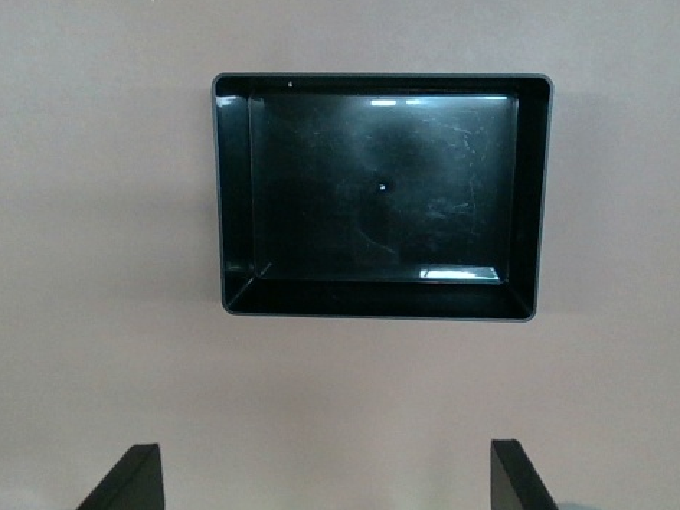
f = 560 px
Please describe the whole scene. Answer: A black rectangular tray with rounded corners sits on a plain, pale pinkish-beige surface. It looks empty, with scuff marks and bright reflections on its inside. Two dark gripper fingers show at the bottom edge of the photo.
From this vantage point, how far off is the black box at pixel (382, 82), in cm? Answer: 56.3 cm.
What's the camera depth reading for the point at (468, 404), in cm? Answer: 68.4 cm.
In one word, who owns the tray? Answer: Unknown
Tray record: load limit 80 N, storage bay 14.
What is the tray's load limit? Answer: The tray's load limit is 80 N.
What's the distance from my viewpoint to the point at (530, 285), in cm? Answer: 56.8 cm.
